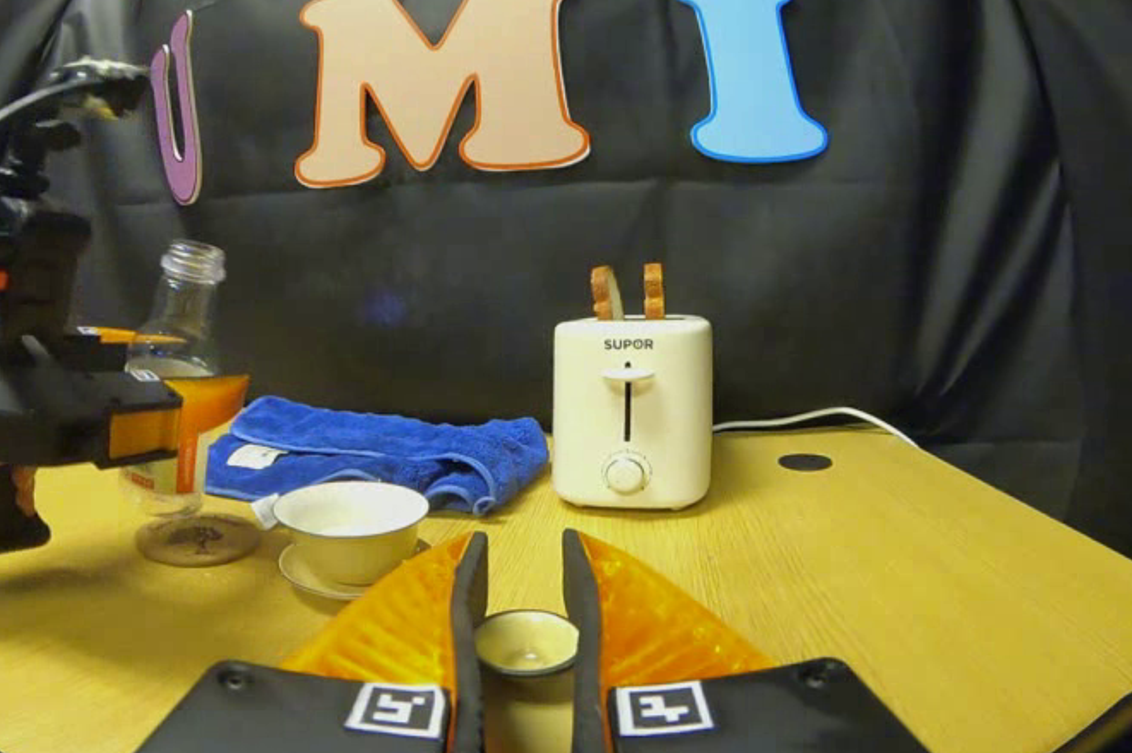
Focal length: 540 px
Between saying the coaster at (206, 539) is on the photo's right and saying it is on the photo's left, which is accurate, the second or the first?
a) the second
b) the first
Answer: a
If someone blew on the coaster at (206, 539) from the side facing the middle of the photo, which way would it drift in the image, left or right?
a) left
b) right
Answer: a
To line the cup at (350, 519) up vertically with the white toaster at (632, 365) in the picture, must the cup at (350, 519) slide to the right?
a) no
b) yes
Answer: b
